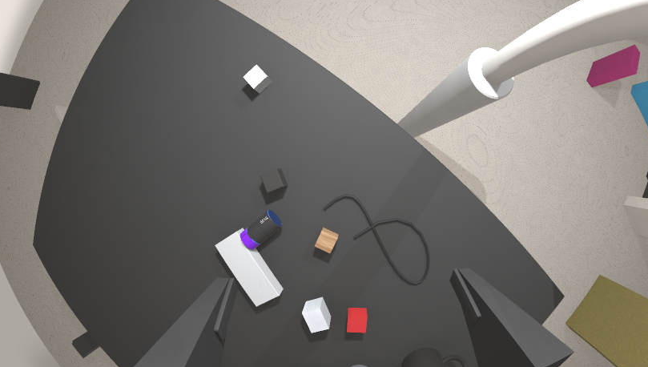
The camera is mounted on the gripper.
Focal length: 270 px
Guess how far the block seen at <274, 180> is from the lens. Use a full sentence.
The range from the camera to the block seen at <274, 180> is 39 cm.
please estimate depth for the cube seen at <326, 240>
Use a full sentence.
The estimated depth of the cube seen at <326, 240> from the camera is 39 cm.
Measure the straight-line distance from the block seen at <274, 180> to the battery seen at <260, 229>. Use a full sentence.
The actual distance between the block seen at <274, 180> and the battery seen at <260, 229> is close to 8 cm.
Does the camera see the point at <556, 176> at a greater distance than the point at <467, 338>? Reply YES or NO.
YES.
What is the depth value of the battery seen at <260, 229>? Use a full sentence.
Seen from the camera, the battery seen at <260, 229> lies at a depth of 39 cm.
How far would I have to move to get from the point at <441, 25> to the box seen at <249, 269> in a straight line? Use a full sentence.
The box seen at <249, 269> lies at a distance from the point at <441, 25> of about 143 cm.
